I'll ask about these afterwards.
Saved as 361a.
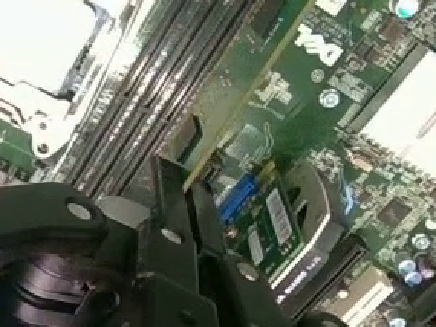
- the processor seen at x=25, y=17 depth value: 23 cm
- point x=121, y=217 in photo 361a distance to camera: 14 cm
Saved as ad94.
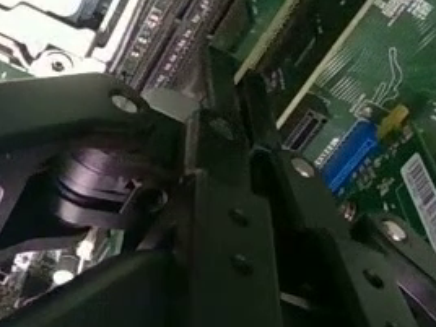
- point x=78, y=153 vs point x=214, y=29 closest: point x=78, y=153
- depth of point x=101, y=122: 11 cm
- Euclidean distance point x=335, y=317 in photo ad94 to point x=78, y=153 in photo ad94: 5 cm
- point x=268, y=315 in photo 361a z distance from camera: 12 cm
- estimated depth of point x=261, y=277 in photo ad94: 9 cm
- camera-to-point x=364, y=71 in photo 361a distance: 26 cm
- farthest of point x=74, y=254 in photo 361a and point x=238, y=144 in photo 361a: point x=238, y=144 in photo 361a
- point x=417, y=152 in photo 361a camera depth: 27 cm
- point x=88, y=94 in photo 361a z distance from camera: 25 cm
